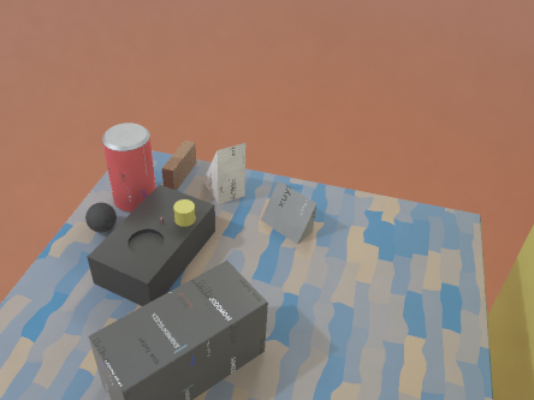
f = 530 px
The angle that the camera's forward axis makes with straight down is 48 deg.
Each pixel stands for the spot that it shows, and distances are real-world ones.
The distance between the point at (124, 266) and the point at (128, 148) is 17 cm.
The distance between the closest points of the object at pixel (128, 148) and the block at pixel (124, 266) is 2 cm.
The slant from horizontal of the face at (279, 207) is 58 deg.
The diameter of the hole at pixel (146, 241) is 5 cm.
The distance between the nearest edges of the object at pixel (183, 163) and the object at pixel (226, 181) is 3 cm.
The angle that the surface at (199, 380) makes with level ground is 90 deg.
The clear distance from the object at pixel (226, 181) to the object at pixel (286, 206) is 5 cm.
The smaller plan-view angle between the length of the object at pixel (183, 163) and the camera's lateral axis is 71 deg.
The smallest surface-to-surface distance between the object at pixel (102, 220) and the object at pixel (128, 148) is 2 cm.
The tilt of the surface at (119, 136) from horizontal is 0 deg.
